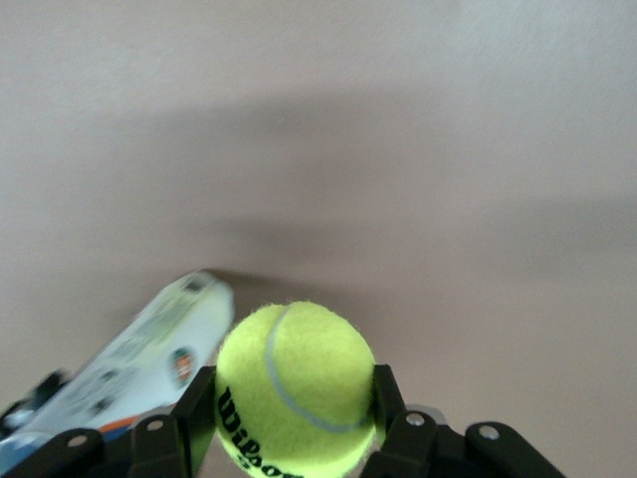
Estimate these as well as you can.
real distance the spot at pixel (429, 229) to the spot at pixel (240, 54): 21 centimetres
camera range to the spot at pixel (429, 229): 33 centimetres
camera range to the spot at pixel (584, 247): 31 centimetres
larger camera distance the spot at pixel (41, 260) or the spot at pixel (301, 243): The spot at pixel (41, 260)
